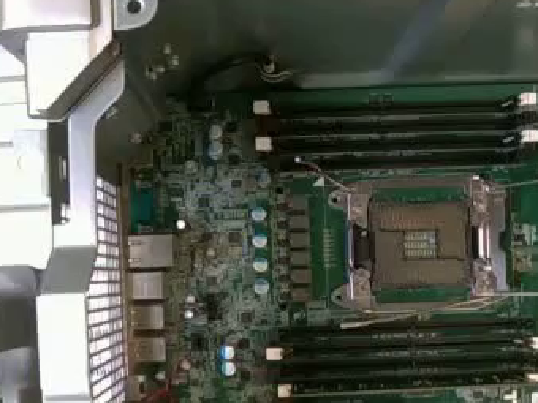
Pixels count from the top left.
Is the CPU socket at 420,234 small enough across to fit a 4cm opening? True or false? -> False
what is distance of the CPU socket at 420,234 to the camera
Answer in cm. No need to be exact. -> 35cm
